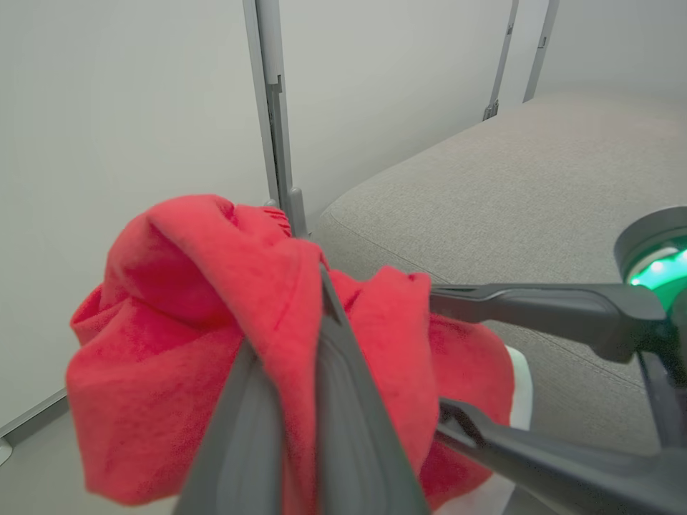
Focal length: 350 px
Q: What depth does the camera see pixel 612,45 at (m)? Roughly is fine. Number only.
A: 1.09
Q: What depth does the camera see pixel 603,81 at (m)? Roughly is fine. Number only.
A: 1.15
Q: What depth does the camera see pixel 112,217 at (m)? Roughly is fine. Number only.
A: 0.55
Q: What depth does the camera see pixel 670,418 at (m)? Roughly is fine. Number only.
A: 0.10
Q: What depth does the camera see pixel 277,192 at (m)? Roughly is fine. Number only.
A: 0.82
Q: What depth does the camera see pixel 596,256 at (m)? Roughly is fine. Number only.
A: 0.44
